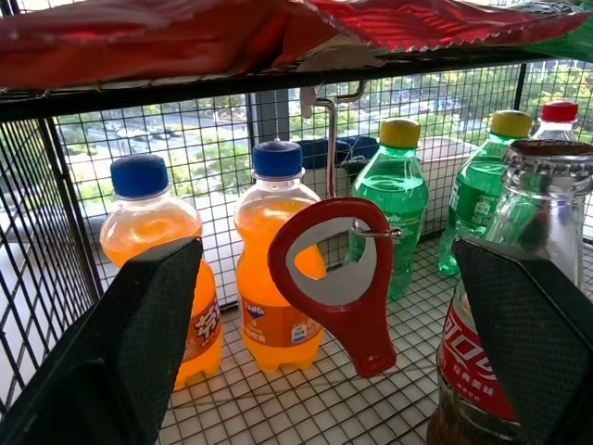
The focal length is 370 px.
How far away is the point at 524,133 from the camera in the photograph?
0.301m

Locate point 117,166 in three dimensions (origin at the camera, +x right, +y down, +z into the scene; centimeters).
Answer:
(-9.8, -3.3, 19.7)

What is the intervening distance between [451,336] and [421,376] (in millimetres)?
106

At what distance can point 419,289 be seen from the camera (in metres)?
0.350

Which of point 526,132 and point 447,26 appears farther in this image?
point 526,132

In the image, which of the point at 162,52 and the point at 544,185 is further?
the point at 544,185

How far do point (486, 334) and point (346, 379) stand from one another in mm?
190

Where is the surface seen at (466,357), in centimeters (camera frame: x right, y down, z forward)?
(7.5, 5.8, 15.9)

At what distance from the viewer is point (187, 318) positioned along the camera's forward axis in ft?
0.290

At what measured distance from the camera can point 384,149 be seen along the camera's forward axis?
30.3 centimetres

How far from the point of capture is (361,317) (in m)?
0.163

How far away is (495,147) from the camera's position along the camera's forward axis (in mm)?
316

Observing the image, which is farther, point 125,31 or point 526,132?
point 526,132

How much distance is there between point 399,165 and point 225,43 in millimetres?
248

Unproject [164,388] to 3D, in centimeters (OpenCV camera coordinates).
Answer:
(-2.6, 3.3, 7.2)

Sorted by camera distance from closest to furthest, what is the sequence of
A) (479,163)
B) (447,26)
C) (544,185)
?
(447,26)
(544,185)
(479,163)

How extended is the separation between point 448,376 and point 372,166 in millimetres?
182

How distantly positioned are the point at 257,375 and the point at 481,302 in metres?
0.209

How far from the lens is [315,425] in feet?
0.737

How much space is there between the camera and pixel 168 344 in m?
0.075

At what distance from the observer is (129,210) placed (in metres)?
0.206

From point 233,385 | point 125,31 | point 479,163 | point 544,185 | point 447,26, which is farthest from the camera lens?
point 479,163
